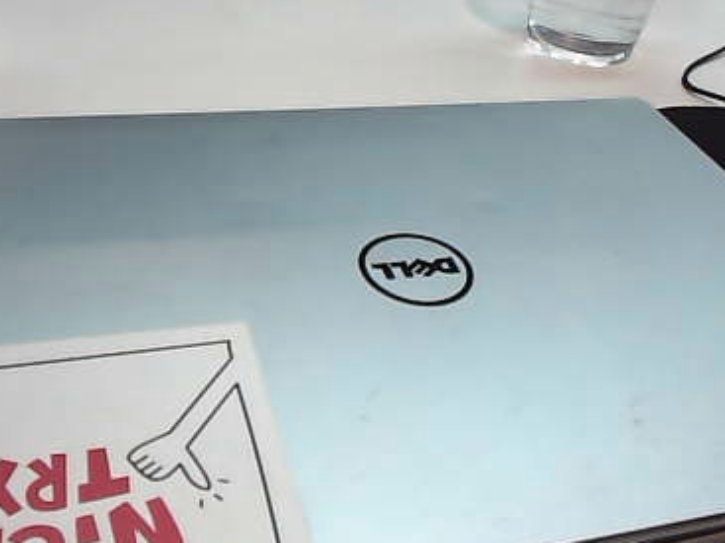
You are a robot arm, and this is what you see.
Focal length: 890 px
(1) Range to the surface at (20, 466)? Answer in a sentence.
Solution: I'd say 22.7 centimeters.
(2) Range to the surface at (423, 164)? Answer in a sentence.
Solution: I'd say 36.7 centimeters.
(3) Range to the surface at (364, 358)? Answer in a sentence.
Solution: I'd say 27.4 centimeters.
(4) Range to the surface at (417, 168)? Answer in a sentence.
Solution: I'd say 36.4 centimeters.
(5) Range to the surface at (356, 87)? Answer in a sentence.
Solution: I'd say 45.9 centimeters.
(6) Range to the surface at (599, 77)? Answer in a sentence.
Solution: I'd say 50.7 centimeters.
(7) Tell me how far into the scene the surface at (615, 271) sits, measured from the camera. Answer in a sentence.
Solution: I'd estimate 32.5 centimeters.
